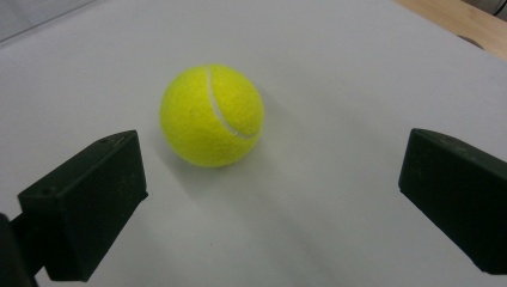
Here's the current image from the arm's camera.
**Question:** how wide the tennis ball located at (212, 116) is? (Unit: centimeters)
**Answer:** 6.3 cm

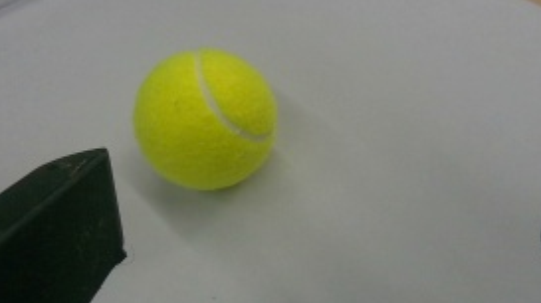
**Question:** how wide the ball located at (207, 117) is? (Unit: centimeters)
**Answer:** 6.3 cm

